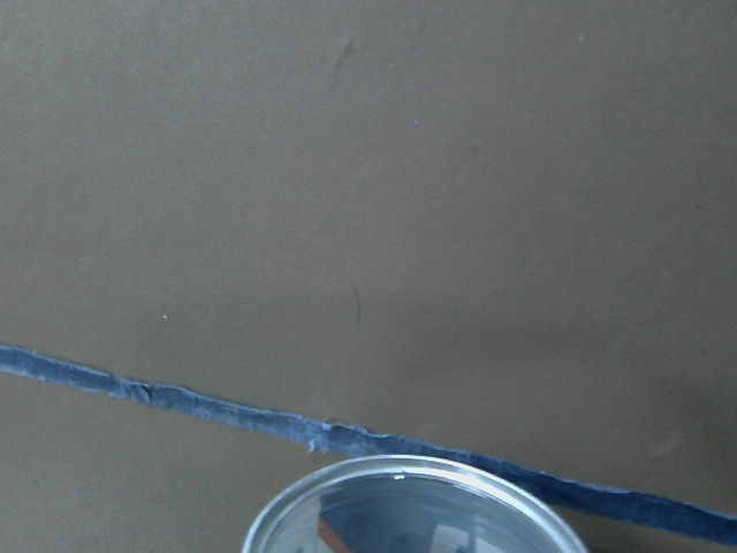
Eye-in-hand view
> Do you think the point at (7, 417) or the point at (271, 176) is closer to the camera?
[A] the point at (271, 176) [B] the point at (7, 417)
A
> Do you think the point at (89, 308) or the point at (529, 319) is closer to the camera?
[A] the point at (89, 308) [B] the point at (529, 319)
B
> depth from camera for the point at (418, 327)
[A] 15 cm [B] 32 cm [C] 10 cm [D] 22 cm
A
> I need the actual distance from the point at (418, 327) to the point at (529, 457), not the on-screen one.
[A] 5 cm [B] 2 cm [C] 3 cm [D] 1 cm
A
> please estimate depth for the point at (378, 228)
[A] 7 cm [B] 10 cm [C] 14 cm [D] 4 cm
C
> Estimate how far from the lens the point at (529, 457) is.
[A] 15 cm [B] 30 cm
A
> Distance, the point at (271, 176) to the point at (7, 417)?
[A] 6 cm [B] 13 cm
B
